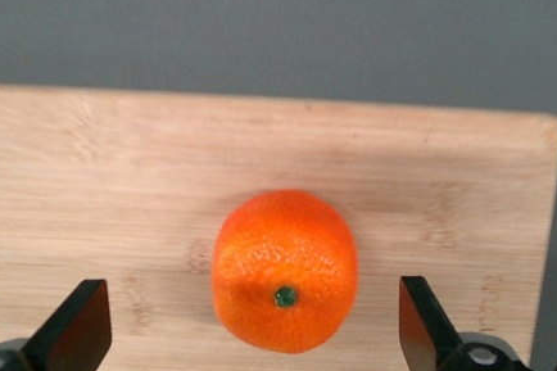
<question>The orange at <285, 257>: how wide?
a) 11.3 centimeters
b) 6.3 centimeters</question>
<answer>b</answer>
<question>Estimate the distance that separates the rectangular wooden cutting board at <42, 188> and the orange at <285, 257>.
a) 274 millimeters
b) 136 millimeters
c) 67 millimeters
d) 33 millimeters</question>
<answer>b</answer>
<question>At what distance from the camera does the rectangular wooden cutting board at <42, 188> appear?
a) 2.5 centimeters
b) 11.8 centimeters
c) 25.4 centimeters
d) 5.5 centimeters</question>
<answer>c</answer>
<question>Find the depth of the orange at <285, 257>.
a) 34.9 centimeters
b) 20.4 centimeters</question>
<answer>b</answer>
